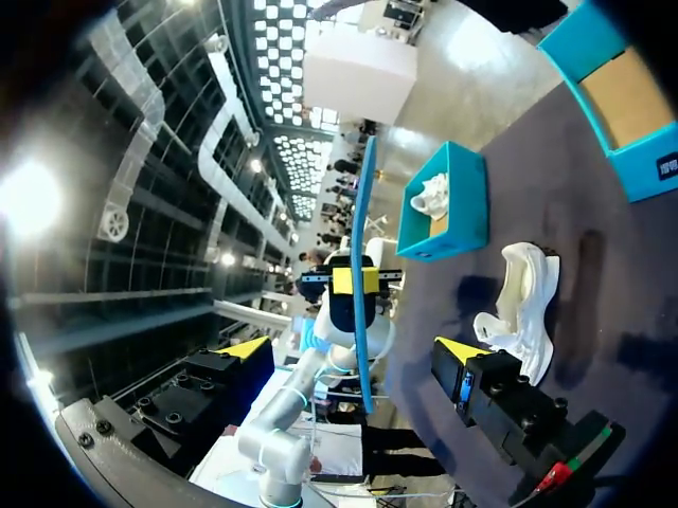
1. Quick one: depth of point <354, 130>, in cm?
665.7
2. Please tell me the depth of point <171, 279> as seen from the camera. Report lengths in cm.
427.9
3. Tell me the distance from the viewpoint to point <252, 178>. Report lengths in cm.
679.4
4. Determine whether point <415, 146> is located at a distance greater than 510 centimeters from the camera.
No.
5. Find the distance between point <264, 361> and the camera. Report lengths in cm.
9.7
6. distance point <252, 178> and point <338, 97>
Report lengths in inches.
156.3
